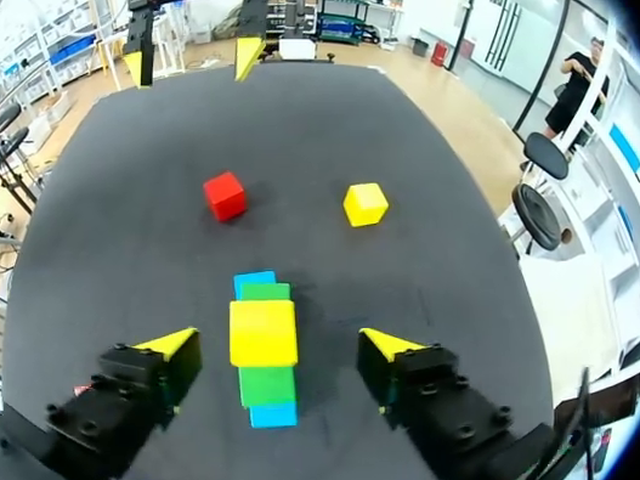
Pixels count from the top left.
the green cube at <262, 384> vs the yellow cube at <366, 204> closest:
the green cube
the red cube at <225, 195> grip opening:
3.5 cm
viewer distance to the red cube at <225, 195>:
22.8 cm
